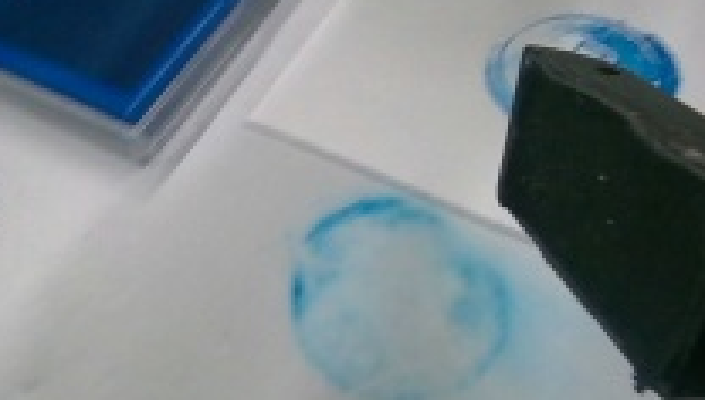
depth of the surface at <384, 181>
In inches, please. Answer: 7.2 in
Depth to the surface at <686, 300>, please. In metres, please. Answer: 0.088 m
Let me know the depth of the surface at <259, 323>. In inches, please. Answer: 6.5 in
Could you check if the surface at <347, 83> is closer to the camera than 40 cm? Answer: yes
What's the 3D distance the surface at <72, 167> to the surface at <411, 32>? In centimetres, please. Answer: 10.2 cm
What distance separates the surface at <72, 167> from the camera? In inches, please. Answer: 7.4 in
